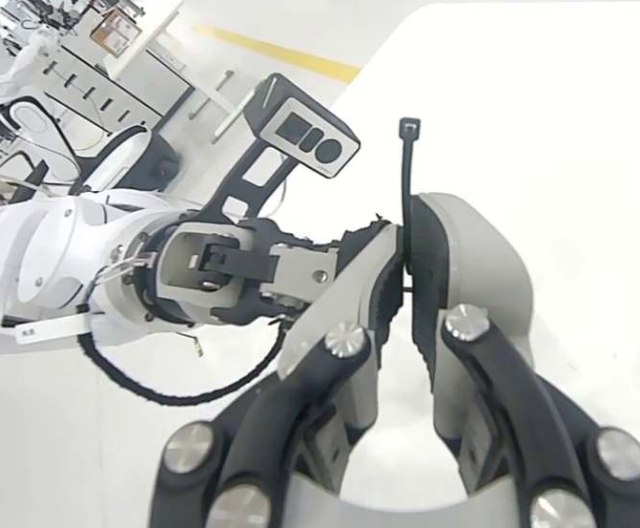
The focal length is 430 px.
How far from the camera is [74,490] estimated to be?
81.30 inches

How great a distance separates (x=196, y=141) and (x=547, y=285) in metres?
3.009

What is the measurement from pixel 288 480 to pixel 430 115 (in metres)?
0.485

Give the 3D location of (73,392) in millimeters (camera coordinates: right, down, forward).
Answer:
(-1166, 613, 2486)

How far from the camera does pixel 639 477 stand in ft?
0.198

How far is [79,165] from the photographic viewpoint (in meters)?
2.849

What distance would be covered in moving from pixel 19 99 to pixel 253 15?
1.836 m

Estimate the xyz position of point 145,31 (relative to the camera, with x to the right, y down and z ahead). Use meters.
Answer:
(-0.944, -1.323, 2.506)

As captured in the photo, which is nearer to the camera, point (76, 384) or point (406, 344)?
point (406, 344)

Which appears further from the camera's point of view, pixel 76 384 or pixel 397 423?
pixel 76 384

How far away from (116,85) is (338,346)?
3.853 meters

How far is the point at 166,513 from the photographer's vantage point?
0.072 m

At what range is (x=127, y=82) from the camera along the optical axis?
3399 mm

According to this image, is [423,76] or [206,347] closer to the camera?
[423,76]

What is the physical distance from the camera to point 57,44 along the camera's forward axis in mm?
2689

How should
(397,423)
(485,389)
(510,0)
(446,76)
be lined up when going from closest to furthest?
1. (485,389)
2. (397,423)
3. (446,76)
4. (510,0)

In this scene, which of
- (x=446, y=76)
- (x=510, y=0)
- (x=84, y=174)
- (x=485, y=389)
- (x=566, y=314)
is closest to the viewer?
(x=485, y=389)

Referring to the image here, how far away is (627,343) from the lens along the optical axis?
9.82 inches

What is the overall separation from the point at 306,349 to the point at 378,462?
29.2cm

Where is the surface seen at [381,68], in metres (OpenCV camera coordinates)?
(0.096, -0.296, 0.607)

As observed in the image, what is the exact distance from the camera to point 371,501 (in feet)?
1.098

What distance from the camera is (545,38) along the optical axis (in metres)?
0.408

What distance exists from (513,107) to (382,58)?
285 millimetres
